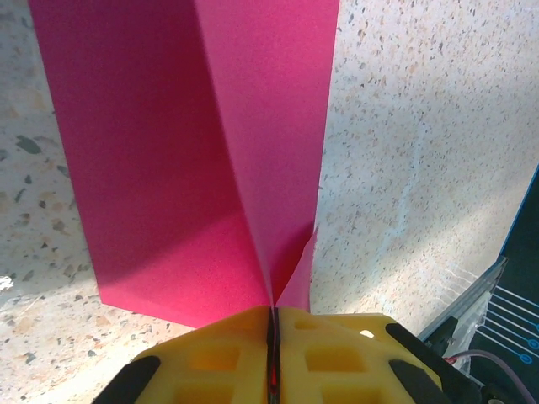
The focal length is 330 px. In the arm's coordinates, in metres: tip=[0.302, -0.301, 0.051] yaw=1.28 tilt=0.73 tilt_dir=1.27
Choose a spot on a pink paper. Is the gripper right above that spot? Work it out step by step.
Pink paper: pixel (191, 104)
Where the gripper would land: (206, 262)
Gap right in the image ≈ 0.001 m
Gap up in the image ≈ 0.056 m
Image right, in the arm's axes = (cos(yaw), sin(yaw)) = (cos(1.28), sin(1.28)) = (0.287, 0.958)
Image up, in the arm's axes = (-sin(yaw), cos(yaw)) = (-0.958, 0.287)
Move = gap right × image right + gap up × image up = 0.001 × (0.287, 0.958) + 0.056 × (-0.958, 0.287) = (-0.053, 0.017) m
Goal = tip + move = (0.302, -0.301) + (-0.053, 0.017) = (0.249, -0.284) m
Length of the move = √((-0.053)² + 0.017²) = 0.056 m
Lined up (within 0.02 m)? 0.056 ≥ 0.02, so no
